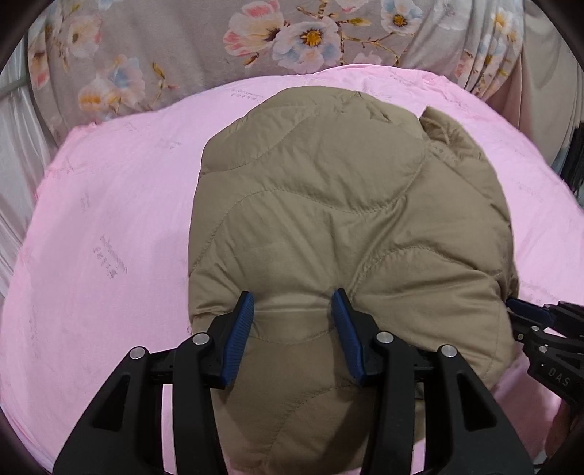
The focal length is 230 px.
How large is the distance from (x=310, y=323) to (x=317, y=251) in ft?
0.123

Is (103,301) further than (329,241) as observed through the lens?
Yes

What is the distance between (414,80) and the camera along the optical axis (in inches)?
21.08

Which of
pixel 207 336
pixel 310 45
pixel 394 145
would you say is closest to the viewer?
pixel 207 336

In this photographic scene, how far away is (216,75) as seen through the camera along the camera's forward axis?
0.524 meters

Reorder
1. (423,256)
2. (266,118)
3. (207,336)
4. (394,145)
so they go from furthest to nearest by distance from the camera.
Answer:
(266,118), (394,145), (423,256), (207,336)

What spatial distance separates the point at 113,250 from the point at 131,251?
0.041m

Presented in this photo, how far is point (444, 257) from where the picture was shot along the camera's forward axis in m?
0.098

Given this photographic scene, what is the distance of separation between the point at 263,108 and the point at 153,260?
0.200 meters

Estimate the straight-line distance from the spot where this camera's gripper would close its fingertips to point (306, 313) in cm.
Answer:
2.4

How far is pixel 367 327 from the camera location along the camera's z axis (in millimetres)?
80

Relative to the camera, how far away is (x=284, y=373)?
0.307 ft

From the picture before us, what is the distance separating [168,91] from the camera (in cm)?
51.4

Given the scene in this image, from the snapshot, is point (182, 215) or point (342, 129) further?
point (182, 215)

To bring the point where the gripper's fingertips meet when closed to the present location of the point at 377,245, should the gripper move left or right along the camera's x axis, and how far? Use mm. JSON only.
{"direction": "right", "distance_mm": 46}

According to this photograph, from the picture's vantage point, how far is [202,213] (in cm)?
14.5

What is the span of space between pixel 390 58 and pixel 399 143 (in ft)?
2.404

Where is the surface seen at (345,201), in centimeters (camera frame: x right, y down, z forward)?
(3.0, -2.1, 12.2)

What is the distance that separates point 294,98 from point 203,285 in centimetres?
16.6

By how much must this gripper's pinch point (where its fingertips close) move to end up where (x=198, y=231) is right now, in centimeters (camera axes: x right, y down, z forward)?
(-6.2, -4.0, 1.1)

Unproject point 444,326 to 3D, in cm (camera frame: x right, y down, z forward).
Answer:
(7.4, 4.2, 8.4)

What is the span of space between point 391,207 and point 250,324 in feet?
0.320

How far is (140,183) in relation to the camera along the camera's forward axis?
12.73 inches

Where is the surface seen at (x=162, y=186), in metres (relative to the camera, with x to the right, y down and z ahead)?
(-0.205, -0.083, 0.308)

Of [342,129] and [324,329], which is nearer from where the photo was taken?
[324,329]

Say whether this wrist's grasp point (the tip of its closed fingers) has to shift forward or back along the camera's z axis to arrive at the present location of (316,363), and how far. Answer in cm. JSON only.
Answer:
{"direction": "back", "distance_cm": 3.7}

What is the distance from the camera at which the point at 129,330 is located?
0.593 feet
